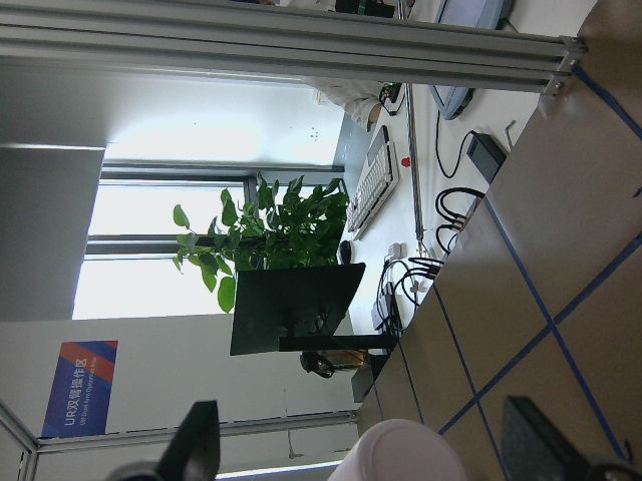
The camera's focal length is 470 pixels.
At what distance from the camera does the spot at pixel (73, 51) appear? Tell me briefly.
Answer:
45.1cm from the camera.
Can you estimate how far the spot at pixel (570, 357) is from the spot at pixel (506, 55)? Tell me briefly.
Answer:
Estimated: 37.4cm.
For this image, determine the depth of the spot at pixel (442, 174). Tell me briefly.
Answer:
104.4cm.
What is the Euclidean distance between the spot at pixel (127, 383) and the spot at pixel (539, 199)? Tell me briefly.
Answer:
Looks like 249.1cm.
What depth does the camera see the spot at pixel (570, 357) at? Tell me briefly.
Answer:
Looks like 58.1cm.
